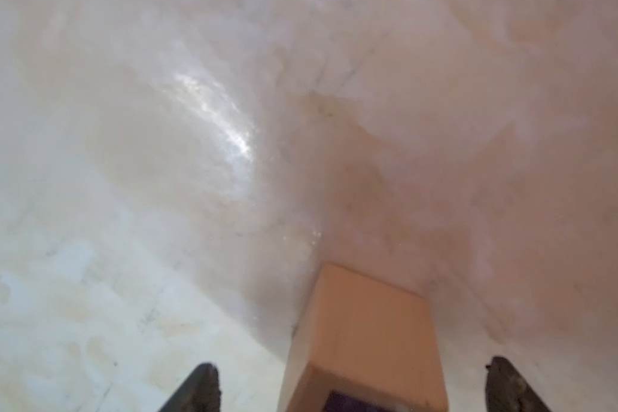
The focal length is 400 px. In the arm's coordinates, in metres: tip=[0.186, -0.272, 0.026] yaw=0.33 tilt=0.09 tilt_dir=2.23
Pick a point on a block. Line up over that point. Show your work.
Block: at (362, 406)
Spot straight below the gripper: (345, 378)
Gap right in the picture ≈ 0.003 m
Gap up in the picture ≈ 0.009 m (as if seen from straight overhead; perspective puts the point's pixel below the landing spot)
Picture right, in the arm's axes = (cos(yaw), sin(yaw)) = (cos(0.33), sin(0.33)) = (0.946, 0.324)
Picture up, in the arm's axes = (-sin(yaw), cos(yaw)) = (-0.324, 0.946)
Move = gap right · picture right + gap up · picture up = 0.003 · (0.946, 0.324) + 0.009 · (-0.324, 0.946) = (0.000, 0.009) m
Goal = tip + move = (0.186, -0.272) + (0.000, 0.009) = (0.186, -0.263) m
Length of the move = √(0.000² + 0.009²) = 0.009 m
Lined up before the move (within 0.02 m)? 0.009 < 0.02, so yes
